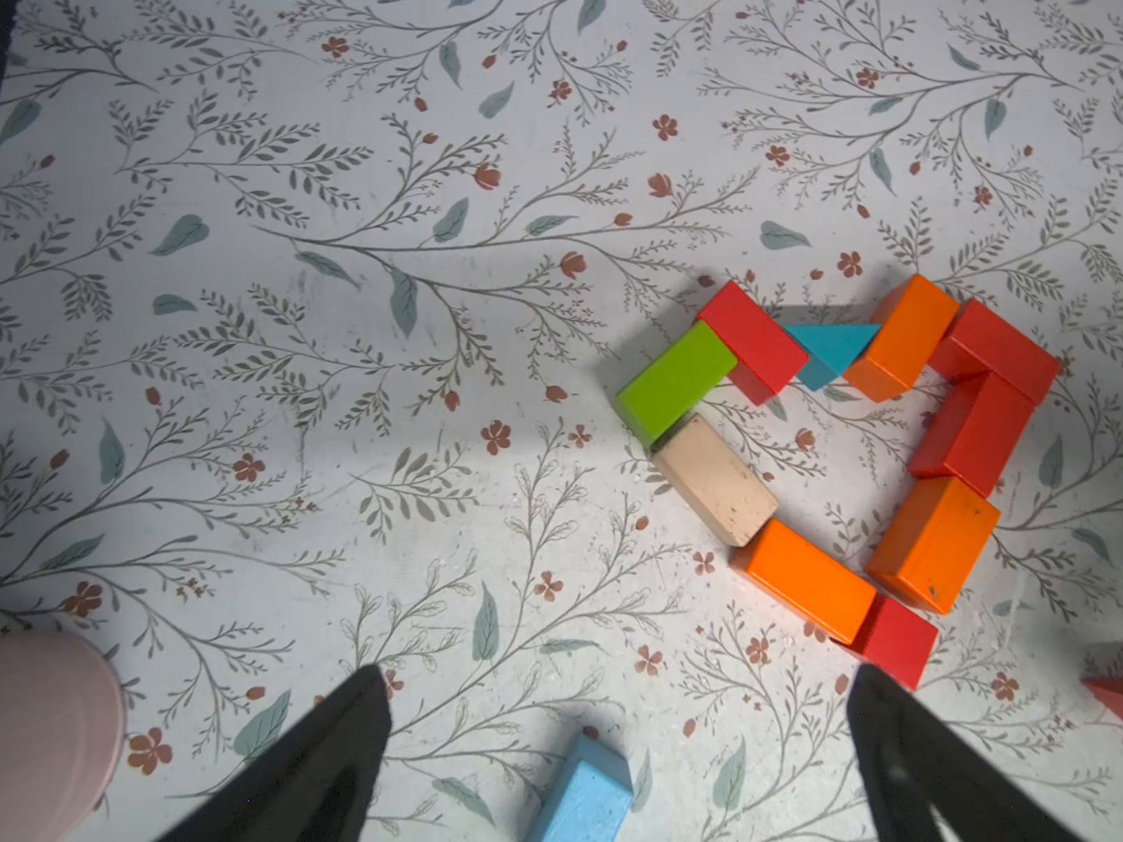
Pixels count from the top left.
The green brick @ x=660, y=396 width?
2.9cm
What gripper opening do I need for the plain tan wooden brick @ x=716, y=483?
3.3cm
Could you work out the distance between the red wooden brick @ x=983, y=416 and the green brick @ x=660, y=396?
17.2cm
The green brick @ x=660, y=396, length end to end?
6.4cm
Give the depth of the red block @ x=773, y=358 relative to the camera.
24.8cm
